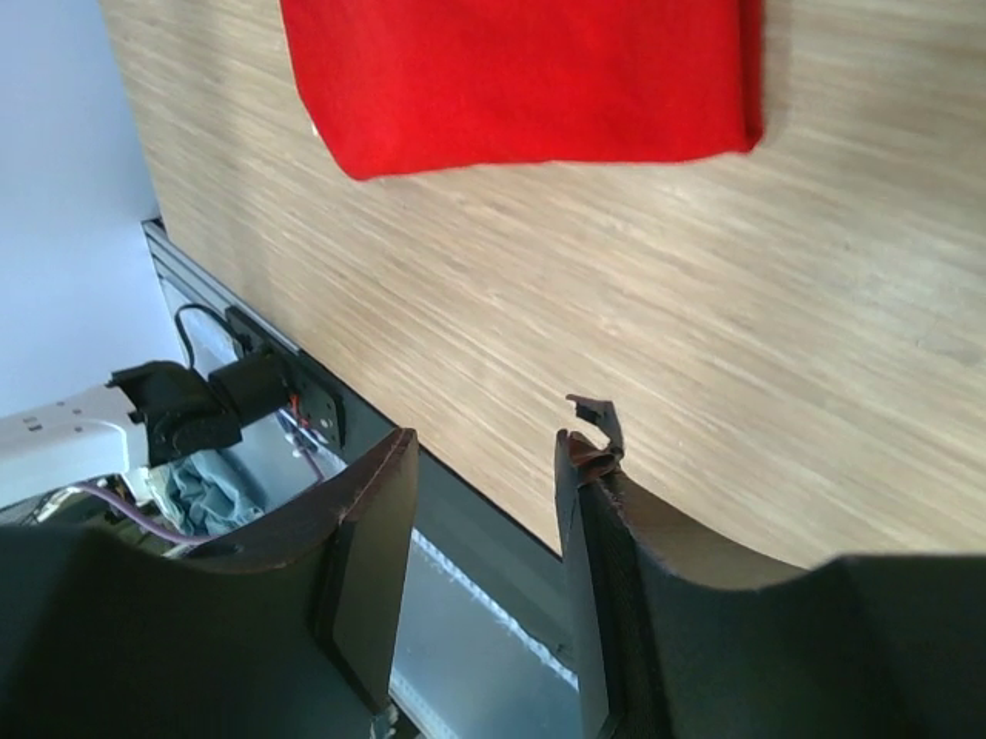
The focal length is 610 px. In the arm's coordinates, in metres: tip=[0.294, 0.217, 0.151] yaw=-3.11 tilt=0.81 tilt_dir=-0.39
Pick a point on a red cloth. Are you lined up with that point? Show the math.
Red cloth: at (412, 85)
Where the gripper would land if lowered vertically: (734, 276)
Gap right in the picture ~ -0.153 m
Gap up in the picture ~ 0.056 m
Picture right, in the arm's axes = (cos(yaw), sin(yaw)) = (cos(-3.11), sin(-3.11)) = (-1.000, -0.032)
Picture up, in the arm's axes = (-sin(yaw), cos(yaw)) = (0.032, -1.000)
Move = gap right * picture right + gap up * picture up = -0.153 * (-1.000, -0.032) + 0.056 * (0.032, -1.000) = (0.155, -0.051) m
Target = tip + move = (0.294, 0.217) + (0.155, -0.051) = (0.449, 0.166) m
Distance to move = sqrt(0.155**2 + (-0.051)**2) = 0.163 m
Lined up (within 0.02 m)? 0.163 >= 0.02, so no
